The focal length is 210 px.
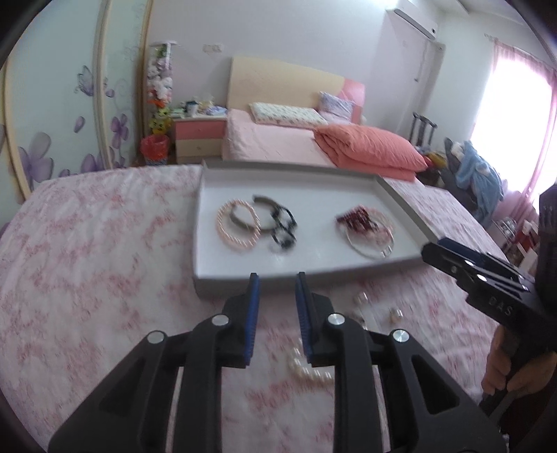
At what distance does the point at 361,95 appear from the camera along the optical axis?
1975mm

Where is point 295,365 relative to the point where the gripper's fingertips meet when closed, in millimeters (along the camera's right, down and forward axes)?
(15, 75, 14)

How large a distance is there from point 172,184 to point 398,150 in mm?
1347

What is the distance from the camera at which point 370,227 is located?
271 mm

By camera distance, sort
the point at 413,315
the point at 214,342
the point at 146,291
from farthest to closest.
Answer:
1. the point at 413,315
2. the point at 146,291
3. the point at 214,342

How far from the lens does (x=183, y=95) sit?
5.330 feet

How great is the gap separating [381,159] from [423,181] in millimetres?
1497

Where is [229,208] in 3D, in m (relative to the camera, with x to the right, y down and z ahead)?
(-0.060, -0.023, 0.259)

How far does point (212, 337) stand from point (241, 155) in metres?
1.154

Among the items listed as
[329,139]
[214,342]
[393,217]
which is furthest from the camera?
[329,139]

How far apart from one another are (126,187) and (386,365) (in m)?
0.369

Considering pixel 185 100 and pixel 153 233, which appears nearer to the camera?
pixel 153 233

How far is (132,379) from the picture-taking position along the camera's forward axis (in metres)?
0.044

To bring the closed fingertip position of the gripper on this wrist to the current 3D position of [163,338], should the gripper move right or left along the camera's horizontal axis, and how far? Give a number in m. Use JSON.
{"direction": "left", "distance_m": 0.042}

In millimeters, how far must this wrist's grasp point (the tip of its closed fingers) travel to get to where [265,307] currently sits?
64

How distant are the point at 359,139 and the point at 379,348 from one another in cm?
126.6

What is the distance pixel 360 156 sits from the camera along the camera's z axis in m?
1.113

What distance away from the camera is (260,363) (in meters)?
0.142

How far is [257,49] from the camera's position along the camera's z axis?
1.502 metres

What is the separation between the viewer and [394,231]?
302mm

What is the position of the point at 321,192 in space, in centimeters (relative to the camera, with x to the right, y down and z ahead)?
(7.2, -5.8, 34.4)

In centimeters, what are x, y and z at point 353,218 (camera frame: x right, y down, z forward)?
(10.2, -1.2, 27.6)

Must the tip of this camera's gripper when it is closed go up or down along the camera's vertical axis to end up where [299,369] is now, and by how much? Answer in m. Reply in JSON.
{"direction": "down", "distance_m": 0.077}

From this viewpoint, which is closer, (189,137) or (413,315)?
(413,315)

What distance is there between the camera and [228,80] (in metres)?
1.658

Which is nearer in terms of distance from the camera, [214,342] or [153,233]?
[214,342]

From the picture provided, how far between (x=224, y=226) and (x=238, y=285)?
99 mm
